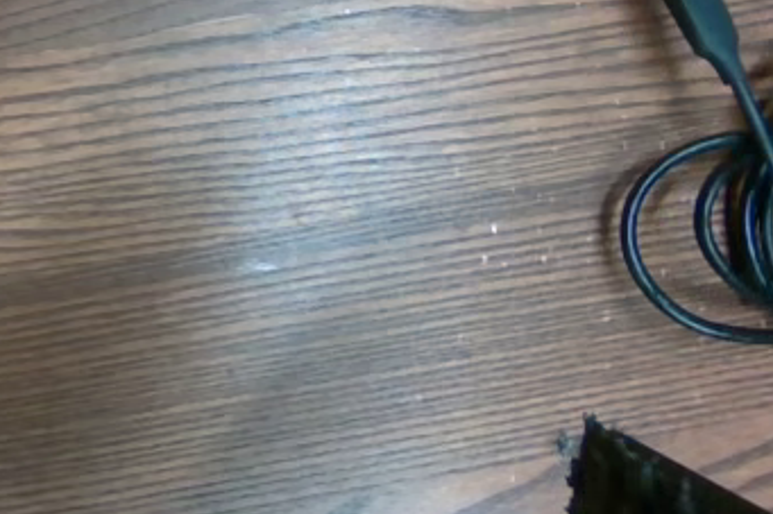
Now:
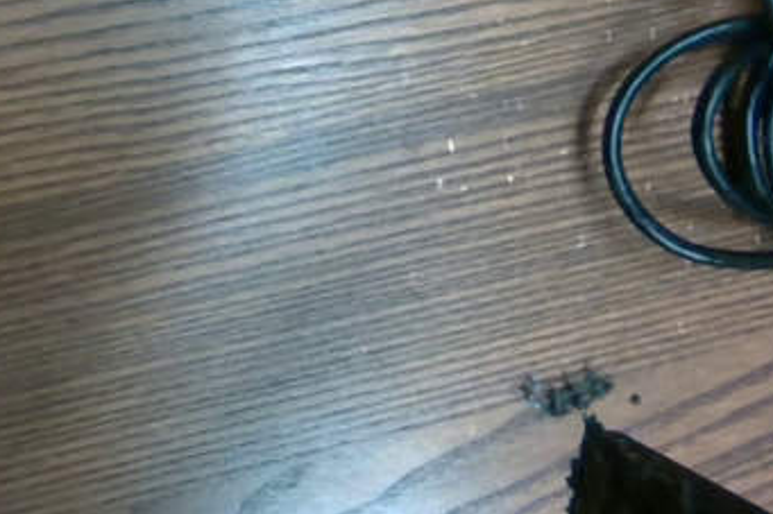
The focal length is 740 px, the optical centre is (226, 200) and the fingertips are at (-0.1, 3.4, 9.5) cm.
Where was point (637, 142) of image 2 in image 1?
[652, 233]
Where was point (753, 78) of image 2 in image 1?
[748, 185]
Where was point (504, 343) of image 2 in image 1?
[540, 400]
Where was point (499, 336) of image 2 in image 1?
[536, 394]
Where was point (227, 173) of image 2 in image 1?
[310, 241]
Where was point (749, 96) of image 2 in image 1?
[745, 199]
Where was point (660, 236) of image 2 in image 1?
[673, 311]
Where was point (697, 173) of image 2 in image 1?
[704, 262]
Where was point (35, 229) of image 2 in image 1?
[152, 277]
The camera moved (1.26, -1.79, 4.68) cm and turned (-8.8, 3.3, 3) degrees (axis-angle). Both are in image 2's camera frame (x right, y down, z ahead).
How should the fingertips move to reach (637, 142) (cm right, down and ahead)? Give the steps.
Same point in image 1: (652, 233)
Lens distortion: small
Corrected for the turn = (652, 233) rotated by (8.8, -3.3, -3) degrees = (598, 99)
Parallax in y = 99 - 142 = -43 px
Pixels from centre = 99 - 200 = -101 px
Depth = (focal length * move down - pixels from centre * move ahead) / parallax = (740 * (-1.79) - (-101) * 4.68) / (-43) = (-1324.6 - (-472.68)) / (-43) = -851.92 / (-43) = 19.8 cm
Right of the camera = (x - centre x) * depth / focal length = (637 - 226) * 19.8 / 740 = 11.0 cm
Down from the camera = (y - centre y) * depth / focal length = (142 - 200) * 19.8 / 740 = -1.6 cm
Offset = (right, down, depth) - fingertips = (11.0, -1.6, 19.8) - (-0.1, 3.4, 9.5) = (11.1, -5.0, 10.3) cm
Between the fingers? no
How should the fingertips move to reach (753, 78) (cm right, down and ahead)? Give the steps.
Same point in image 1: (748, 185)
Lens distortion: small
Corrected for the turn = (748, 185) rotated by (8.8, -3.3, -3) degrees = (691, 47)
Parallax in x = 691 - 753 = -62 px
Pixels from centre = 691 - 226 = 465 px
Depth = (focal length * move right - pixels from centre * move ahead) / parallax = (740 * 1.26 - 465 * 4.68) / (-62) = (932.4 - 2176.2) / (-62) = -1243.8 / (-62) = 20.1 cm
Right of the camera ≈ 14.5 cm
Down from the camera ≈ -3.4 cm
Offset = (right, down, depth) - fingertips = (14.5, -3.4, 20.1) - (-0.1, 3.4, 9.5) = (14.6, -6.8, 10.6) cm
Between the fingers? no
